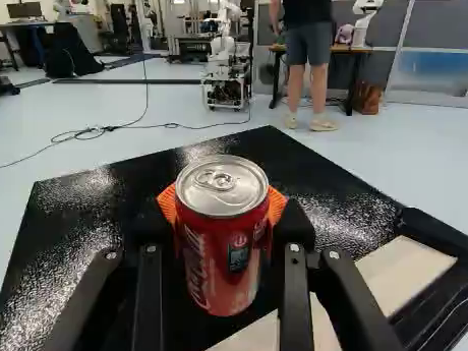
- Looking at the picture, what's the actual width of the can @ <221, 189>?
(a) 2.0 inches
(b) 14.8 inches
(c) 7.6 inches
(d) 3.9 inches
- a
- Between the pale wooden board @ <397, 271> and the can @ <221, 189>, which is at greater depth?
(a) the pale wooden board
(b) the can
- a
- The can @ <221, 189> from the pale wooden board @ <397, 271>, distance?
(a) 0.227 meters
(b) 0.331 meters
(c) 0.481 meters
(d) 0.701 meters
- a
